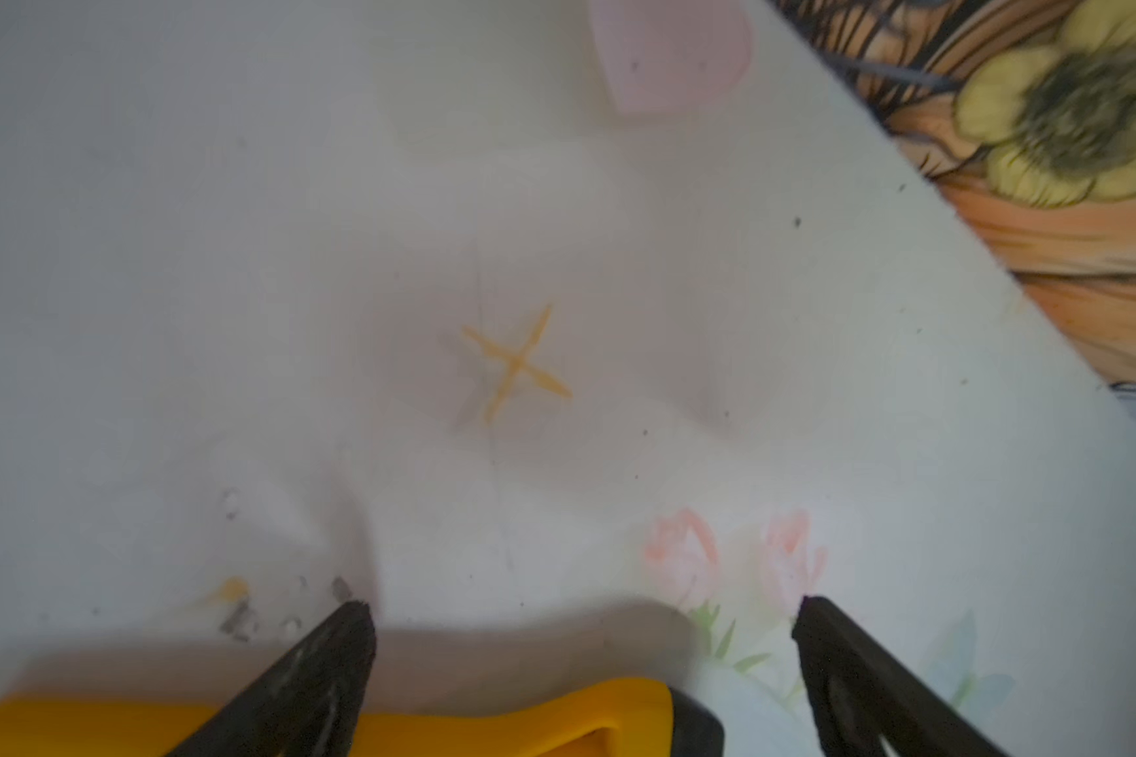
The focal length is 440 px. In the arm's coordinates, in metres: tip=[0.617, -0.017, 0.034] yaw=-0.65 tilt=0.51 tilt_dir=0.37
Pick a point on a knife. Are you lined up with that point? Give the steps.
Knife: at (519, 735)
Spot straight below the gripper: (568, 585)
Offset right in the picture ≈ -0.014 m
Offset up in the picture ≈ -0.022 m
Picture right, in the arm's axes = (cos(yaw), sin(yaw)) = (cos(-0.65), sin(-0.65)) = (0.796, -0.605)
Picture up, in the arm's axes = (-sin(yaw), cos(yaw)) = (0.605, 0.796)
Move = offset right × picture right + offset up × picture up = -0.014 × (0.796, -0.605) + (-0.022) × (0.605, 0.796) = (-0.024, -0.009) m
Target = tip + move = (0.617, -0.017) + (-0.024, -0.009) = (0.593, -0.026) m
Distance to move = √((-0.024)² + (-0.009)²) = 0.026 m
Lined up (within 0.02 m)? 0.026 ≥ 0.02, so no
